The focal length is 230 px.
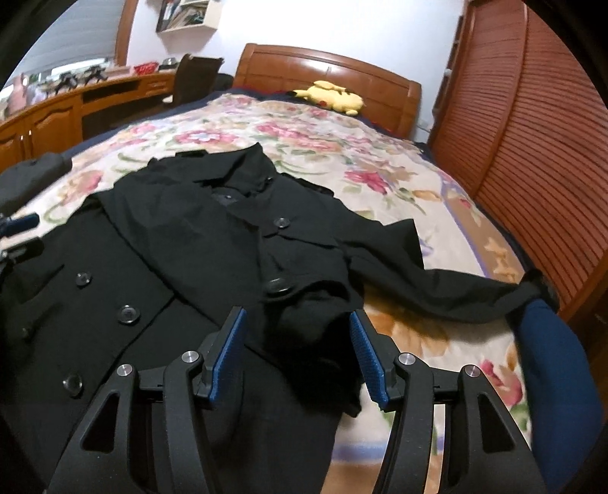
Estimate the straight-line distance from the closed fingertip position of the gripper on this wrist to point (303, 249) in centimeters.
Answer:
17.3

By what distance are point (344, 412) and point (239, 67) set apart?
210.2 centimetres

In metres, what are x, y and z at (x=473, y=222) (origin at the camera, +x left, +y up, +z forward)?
(-0.434, 0.073, 0.455)

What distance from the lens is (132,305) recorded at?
17.8cm

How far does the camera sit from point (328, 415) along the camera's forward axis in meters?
0.15

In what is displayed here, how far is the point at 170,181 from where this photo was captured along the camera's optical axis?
33.9 cm

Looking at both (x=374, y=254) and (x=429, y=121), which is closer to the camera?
(x=374, y=254)

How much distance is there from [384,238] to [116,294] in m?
0.31

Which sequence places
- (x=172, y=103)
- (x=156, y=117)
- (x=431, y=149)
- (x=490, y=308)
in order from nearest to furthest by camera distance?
(x=490, y=308) → (x=156, y=117) → (x=172, y=103) → (x=431, y=149)

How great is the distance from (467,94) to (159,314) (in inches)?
62.30

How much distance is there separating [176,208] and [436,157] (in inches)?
57.65

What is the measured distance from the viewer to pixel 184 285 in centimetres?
20.4

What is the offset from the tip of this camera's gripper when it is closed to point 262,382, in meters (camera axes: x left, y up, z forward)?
(0.028, -0.064, 0.030)

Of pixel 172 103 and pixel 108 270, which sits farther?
pixel 172 103

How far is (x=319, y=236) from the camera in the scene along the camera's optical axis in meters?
0.32

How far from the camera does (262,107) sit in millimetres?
1226

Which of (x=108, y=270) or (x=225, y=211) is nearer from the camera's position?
(x=108, y=270)

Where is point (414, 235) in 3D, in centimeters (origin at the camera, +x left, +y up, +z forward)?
(-16.6, 2.3, 30.3)

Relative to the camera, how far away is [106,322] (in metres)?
0.15

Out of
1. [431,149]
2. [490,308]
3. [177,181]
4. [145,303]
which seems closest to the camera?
[145,303]

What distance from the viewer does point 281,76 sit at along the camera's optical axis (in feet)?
4.63

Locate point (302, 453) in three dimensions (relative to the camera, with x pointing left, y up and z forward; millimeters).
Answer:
(-3, -140, 119)

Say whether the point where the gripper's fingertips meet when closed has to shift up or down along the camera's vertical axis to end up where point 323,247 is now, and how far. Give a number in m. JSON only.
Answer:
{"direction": "up", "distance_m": 0.042}

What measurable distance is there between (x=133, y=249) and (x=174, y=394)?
0.25 meters

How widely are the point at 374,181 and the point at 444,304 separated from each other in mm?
417

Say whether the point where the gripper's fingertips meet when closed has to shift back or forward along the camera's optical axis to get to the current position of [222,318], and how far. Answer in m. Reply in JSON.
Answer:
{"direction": "forward", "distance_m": 0.063}

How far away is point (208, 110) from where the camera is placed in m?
1.01
